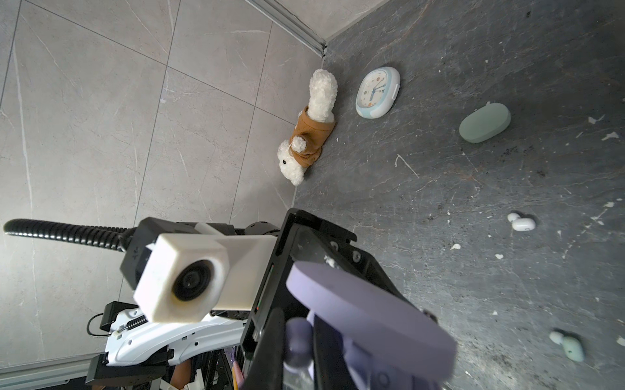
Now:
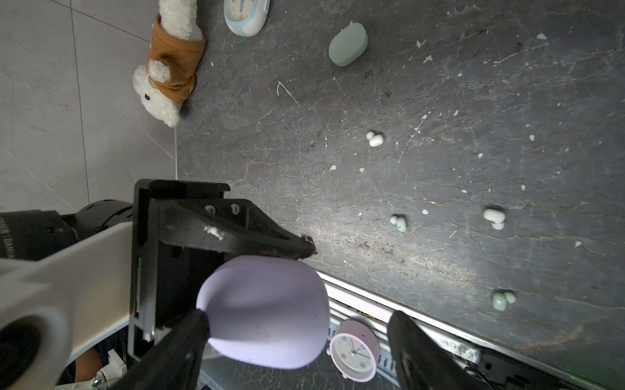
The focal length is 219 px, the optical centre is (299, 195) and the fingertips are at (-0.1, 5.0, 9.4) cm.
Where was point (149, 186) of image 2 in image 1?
[297, 213]
